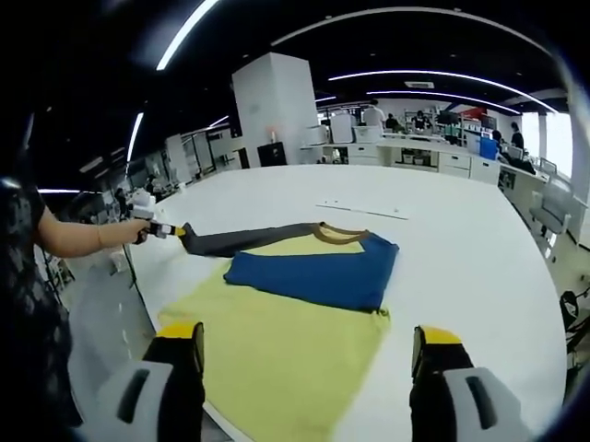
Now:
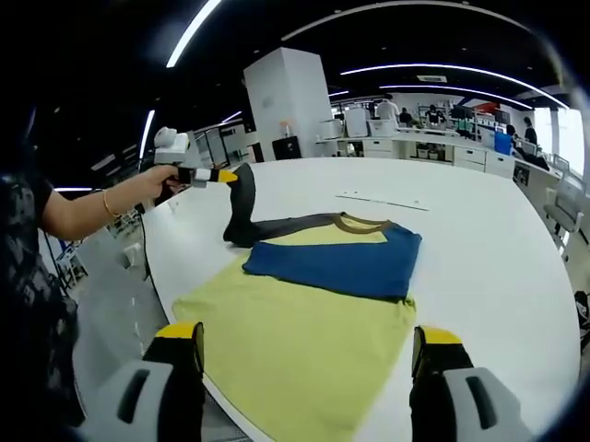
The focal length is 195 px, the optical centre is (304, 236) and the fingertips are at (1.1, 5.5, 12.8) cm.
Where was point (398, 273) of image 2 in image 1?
[373, 284]
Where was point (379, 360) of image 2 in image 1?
[353, 369]
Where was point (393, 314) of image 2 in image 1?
[367, 324]
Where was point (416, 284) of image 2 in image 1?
[391, 294]
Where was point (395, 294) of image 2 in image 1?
[369, 304]
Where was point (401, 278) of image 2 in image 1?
[376, 289]
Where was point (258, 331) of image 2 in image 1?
[239, 340]
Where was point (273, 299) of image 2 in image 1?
[252, 309]
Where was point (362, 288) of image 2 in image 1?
[338, 299]
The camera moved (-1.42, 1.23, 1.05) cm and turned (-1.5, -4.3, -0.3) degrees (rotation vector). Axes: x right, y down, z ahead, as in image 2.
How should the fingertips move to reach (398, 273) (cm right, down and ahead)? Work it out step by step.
Same point in image 1: (373, 284)
Lens distortion: small
Corrected for the turn = (373, 284) rotated by (1.5, 4.3, 0.3) degrees = (389, 280)
Shift in x = 389 - 398 = -9 px, too small to triangulate
Estimated depth ~ 28.0 cm
Right of the camera ~ 14.9 cm
Down from the camera ~ 6.0 cm
Offset = (right, down, depth) - fingertips = (14.9, 6.0, 28.0) - (1.1, 5.5, 12.8) = (13.8, 0.5, 15.2) cm
Between the fingers? no
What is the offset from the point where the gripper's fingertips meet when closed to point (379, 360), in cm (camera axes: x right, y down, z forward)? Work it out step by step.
Same point in image 1: (353, 369)
Lens distortion: too large to triangulate
Estimated depth ~ 18.1 cm
Right of the camera ~ 8.6 cm
Down from the camera ~ 14.4 cm
Offset = (right, down, depth) - fingertips = (8.6, 14.4, 18.1) - (1.1, 5.5, 12.8) = (7.5, 8.9, 5.3) cm
Between the fingers? no
